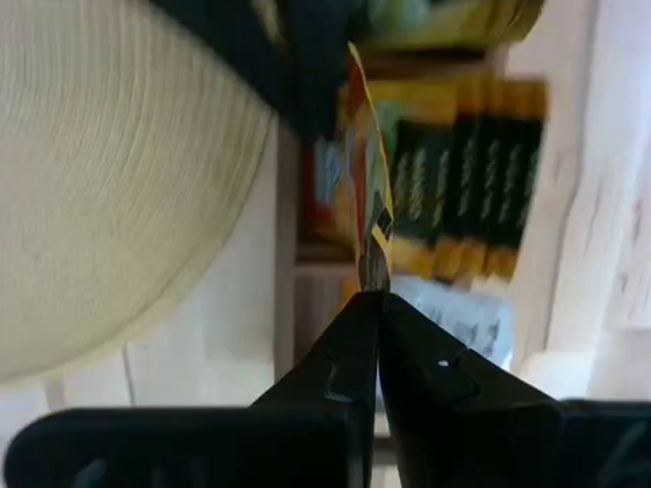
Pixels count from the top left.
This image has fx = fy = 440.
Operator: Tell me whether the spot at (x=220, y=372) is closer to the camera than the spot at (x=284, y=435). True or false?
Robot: False.
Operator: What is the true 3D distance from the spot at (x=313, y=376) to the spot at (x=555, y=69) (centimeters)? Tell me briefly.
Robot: They're about 19.9 cm apart.
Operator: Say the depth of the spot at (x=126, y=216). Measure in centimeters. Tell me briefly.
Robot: About 21.4 cm.
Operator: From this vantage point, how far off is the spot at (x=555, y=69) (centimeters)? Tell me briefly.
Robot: 19.9 cm.
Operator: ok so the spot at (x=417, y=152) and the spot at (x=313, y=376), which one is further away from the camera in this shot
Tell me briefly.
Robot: My answer is the spot at (x=417, y=152).
